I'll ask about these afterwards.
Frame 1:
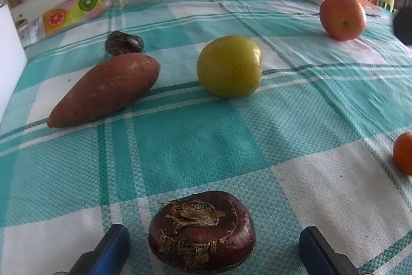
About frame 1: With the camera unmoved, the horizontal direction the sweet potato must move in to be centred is right.
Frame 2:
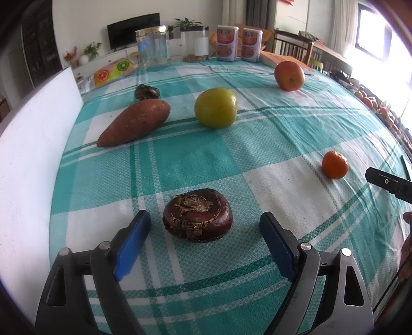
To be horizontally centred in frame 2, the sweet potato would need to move right.
